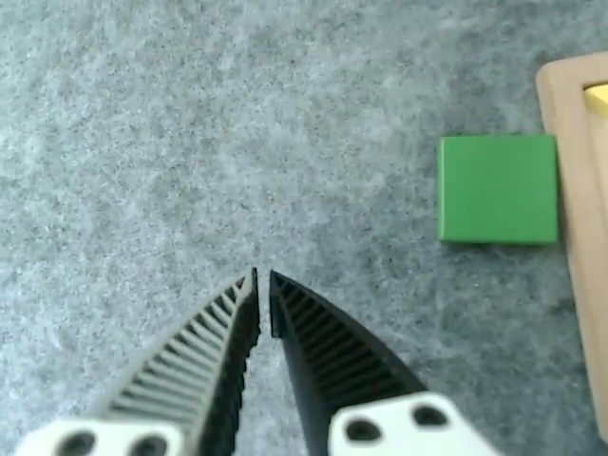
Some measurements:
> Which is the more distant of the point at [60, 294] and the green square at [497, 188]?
The point at [60, 294]
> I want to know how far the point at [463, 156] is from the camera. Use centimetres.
Approx. 13.5 cm
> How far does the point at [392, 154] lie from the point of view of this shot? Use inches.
Approx. 5.7 in
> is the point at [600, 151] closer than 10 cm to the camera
No
